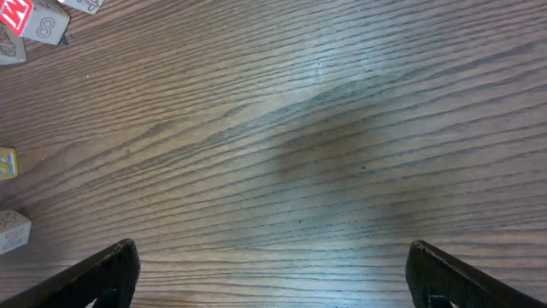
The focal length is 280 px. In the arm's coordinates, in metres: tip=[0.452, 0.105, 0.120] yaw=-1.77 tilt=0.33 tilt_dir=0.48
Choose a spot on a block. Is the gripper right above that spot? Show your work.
Block: at (15, 223)
Spot straight below the gripper: (305, 171)
Offset right in the image ≈ -0.294 m
Offset up in the image ≈ -0.073 m
Image right, in the arm's axes = (cos(yaw), sin(yaw)) = (cos(-1.77), sin(-1.77)) = (-0.198, -0.980)
Image up, in the arm's axes = (-sin(yaw), cos(yaw)) = (0.980, -0.198)
Move = offset right × image right + offset up × image up = -0.294 × (-0.198, -0.980) + (-0.073) × (0.980, -0.198) = (-0.013, 0.303) m
New position = tip + move = (0.452, 0.105) + (-0.013, 0.303) = (0.439, 0.408) m
Distance to move = √((-0.013)² + 0.303²) = 0.303 m
Lined up (within 0.02 m)? 0.303 ≥ 0.02, so no
